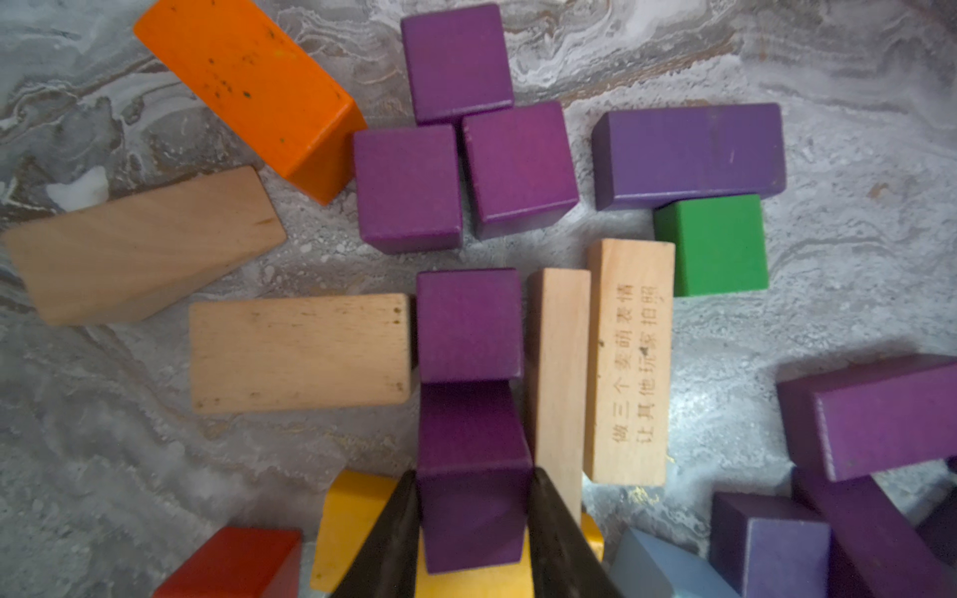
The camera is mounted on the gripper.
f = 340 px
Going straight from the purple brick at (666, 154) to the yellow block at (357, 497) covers 14.5 cm.
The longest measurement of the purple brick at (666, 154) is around 6.3 cm.
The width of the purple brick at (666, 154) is 2.9 cm.
